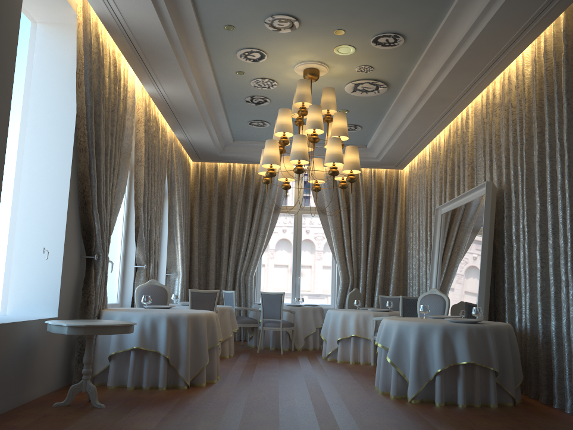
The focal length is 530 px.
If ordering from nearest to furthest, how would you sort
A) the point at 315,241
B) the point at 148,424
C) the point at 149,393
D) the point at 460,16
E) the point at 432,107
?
1. the point at 148,424
2. the point at 149,393
3. the point at 460,16
4. the point at 432,107
5. the point at 315,241

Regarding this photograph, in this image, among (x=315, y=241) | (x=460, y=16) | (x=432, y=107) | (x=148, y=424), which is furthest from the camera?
(x=315, y=241)

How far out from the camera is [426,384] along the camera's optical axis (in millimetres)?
5617

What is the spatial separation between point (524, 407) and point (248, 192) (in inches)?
319

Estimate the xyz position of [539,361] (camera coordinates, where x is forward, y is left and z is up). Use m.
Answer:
(5.73, -2.77, -1.60)

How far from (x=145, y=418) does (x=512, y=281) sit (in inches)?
186

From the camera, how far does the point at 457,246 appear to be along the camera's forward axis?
313 inches

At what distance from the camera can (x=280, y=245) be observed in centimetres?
1903

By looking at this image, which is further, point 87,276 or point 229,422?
point 87,276

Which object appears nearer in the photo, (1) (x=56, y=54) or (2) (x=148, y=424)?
(2) (x=148, y=424)

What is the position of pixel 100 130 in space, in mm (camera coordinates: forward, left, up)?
(6187, 2165, 989)

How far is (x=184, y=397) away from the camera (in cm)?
542

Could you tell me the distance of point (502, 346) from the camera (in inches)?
221

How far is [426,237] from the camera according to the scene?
10603 millimetres

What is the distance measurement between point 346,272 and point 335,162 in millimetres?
5375

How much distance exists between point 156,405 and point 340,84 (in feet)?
17.7

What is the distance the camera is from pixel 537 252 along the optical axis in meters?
5.90

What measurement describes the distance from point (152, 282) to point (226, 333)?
173 cm

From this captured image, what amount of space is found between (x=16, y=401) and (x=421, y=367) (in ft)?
12.9

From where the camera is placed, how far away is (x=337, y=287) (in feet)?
40.1

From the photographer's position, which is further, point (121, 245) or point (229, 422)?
point (121, 245)

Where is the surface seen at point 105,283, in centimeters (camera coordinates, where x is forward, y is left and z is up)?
(634, 217, -82)

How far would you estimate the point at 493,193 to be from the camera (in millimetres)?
6846
